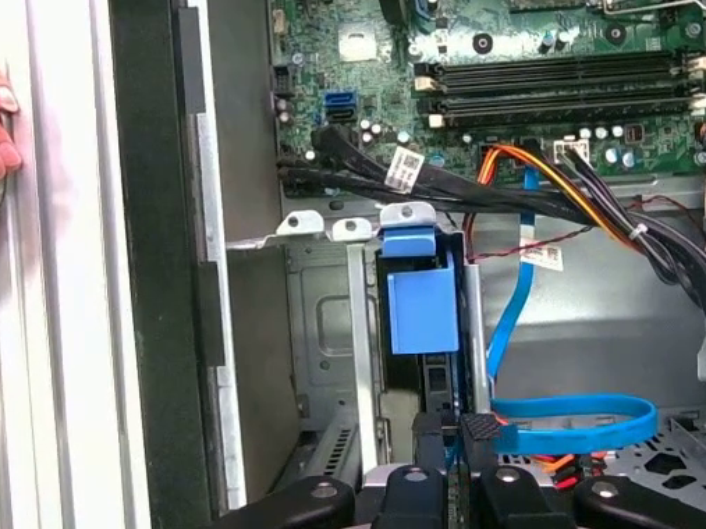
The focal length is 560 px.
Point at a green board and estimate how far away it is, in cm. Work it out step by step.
Location: (340, 45)
Edge pixels: (275, 31), (702, 31)
Size in the image = 702 - 275 = 427 px
Actual size ≈ 24.0 cm
Distance = focal length × actual size / size in the image = 560 × 24.0 / 427 = 31.5 cm
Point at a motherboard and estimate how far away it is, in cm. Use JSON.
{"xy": [442, 25], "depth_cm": 31.3}
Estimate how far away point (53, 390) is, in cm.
34.3
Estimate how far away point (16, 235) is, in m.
0.34
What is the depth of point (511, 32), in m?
0.31
